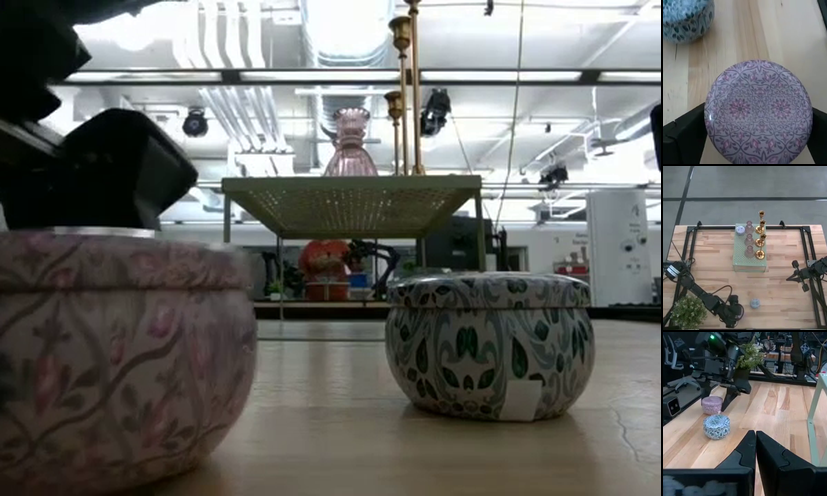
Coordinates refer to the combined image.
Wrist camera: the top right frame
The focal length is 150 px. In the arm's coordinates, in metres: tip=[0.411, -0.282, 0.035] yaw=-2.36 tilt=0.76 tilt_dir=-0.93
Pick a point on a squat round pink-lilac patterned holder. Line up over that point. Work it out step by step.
Squat round pink-lilac patterned holder: pixel (758, 111)
Where the gripper would land: (754, 109)
Error right in the image ≈ -0.004 m
Error up in the image ≈ -0.008 m
Image right, in the arm's axes = (cos(yaw), sin(yaw)) = (cos(-2.36), sin(-2.36)) = (-0.710, -0.704)
Image up, in the arm's axes = (-sin(yaw), cos(yaw)) = (0.704, -0.710)
Move = error right * image right + error up * image up = -0.004 * (-0.710, -0.704) + (-0.008) * (0.704, -0.710) = (-0.003, 0.008) m
Target = tip + move = (0.411, -0.282) + (-0.003, 0.008) = (0.408, -0.274) m
Distance to move = sqrt((-0.003)^2 + 0.008^2) = 0.009 m
Lined up before the move (within 0.02 m)? 0.009 < 0.02, so yes
